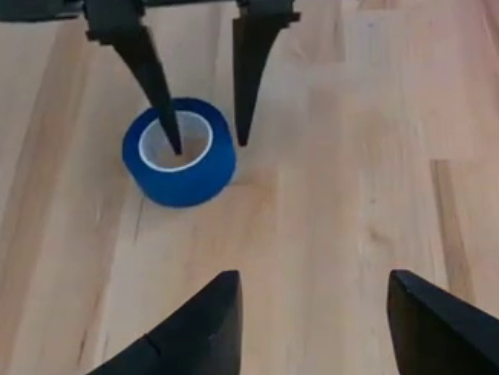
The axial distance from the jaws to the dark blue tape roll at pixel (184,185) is 6.4 inches.
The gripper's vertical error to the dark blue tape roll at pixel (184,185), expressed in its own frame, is 1.0 inches down.
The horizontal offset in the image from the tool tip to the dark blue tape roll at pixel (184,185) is 2.5 inches left.
